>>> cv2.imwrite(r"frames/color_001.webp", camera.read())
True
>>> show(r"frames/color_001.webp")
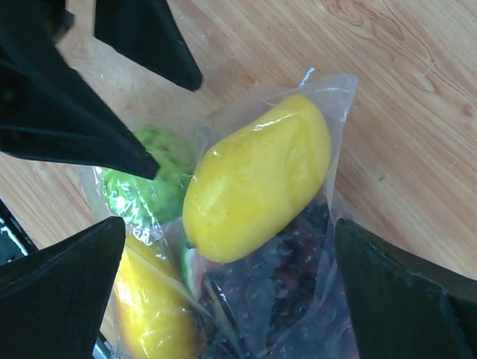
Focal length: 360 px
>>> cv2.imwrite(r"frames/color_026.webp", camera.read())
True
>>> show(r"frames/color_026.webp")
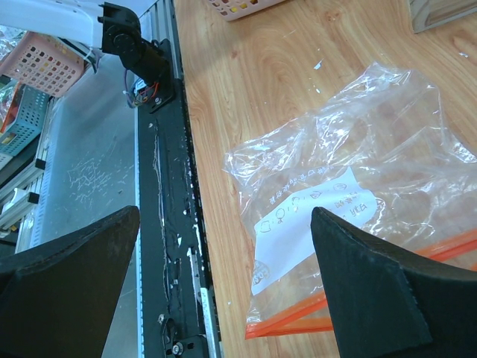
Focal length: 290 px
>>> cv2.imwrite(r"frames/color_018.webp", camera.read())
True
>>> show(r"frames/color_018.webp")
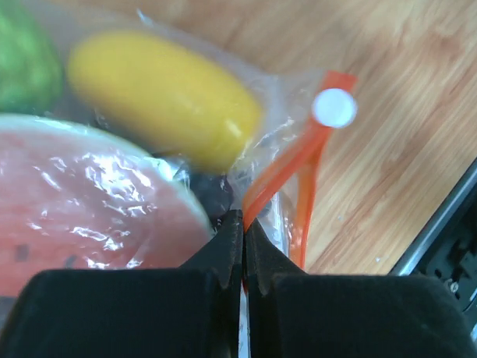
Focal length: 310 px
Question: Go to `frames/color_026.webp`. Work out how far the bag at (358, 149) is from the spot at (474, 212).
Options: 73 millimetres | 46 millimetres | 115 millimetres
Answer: 115 millimetres

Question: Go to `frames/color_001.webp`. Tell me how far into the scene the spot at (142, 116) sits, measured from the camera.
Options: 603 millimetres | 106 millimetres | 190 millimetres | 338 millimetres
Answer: 338 millimetres

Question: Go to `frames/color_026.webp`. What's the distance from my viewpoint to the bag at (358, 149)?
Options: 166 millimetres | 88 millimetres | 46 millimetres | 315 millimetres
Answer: 315 millimetres

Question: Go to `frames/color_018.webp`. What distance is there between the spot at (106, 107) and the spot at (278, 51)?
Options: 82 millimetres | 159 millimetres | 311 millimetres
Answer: 159 millimetres

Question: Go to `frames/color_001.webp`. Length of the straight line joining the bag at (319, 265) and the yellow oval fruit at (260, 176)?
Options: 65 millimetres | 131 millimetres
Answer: 65 millimetres

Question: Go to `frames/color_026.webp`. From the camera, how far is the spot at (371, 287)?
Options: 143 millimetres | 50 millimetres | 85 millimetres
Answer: 85 millimetres

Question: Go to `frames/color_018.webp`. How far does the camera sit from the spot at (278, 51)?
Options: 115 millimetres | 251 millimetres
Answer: 251 millimetres

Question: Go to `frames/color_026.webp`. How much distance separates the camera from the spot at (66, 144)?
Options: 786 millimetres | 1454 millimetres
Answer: 786 millimetres

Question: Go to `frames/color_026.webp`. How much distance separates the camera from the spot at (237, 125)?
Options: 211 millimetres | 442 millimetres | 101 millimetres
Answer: 442 millimetres

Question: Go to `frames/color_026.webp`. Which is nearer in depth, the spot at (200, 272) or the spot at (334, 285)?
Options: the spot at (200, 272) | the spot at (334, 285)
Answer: the spot at (334, 285)

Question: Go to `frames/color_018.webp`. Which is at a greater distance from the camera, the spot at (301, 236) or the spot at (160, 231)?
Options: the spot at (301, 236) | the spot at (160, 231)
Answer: the spot at (301, 236)

